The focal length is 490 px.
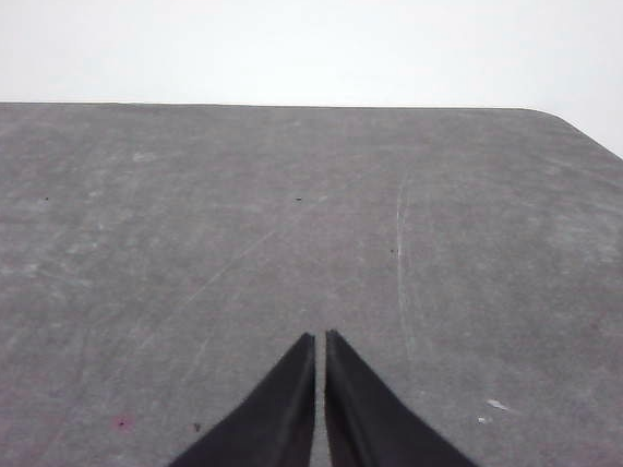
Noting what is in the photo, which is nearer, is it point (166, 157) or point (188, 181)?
point (188, 181)

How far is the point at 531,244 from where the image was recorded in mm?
402

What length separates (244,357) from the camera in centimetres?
28.8

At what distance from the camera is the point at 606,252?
15.59 inches

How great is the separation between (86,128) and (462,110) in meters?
0.504

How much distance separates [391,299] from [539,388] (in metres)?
0.104

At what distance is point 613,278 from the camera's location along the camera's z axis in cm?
36.4

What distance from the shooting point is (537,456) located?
0.238 m

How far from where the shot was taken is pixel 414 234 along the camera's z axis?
41.1cm

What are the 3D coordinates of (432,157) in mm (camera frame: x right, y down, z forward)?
(137, -86, 555)

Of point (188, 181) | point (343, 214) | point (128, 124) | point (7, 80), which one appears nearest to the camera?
point (343, 214)

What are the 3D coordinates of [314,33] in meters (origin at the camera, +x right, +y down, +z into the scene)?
(0.004, -0.264, 0.652)

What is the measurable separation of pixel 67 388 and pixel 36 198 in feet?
0.799

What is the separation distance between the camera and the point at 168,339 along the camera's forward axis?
29.8 cm

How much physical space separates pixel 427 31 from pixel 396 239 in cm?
38.0

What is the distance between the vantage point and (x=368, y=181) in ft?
1.624

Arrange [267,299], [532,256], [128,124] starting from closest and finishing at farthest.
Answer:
[267,299] → [532,256] → [128,124]

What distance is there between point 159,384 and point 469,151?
1.455ft

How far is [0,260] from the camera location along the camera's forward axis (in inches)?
14.35

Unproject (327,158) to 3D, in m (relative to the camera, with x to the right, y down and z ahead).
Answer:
(0.018, -0.083, 0.543)

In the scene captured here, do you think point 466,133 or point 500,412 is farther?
point 466,133

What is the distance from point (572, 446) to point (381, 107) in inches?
21.59

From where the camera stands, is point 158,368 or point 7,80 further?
point 7,80
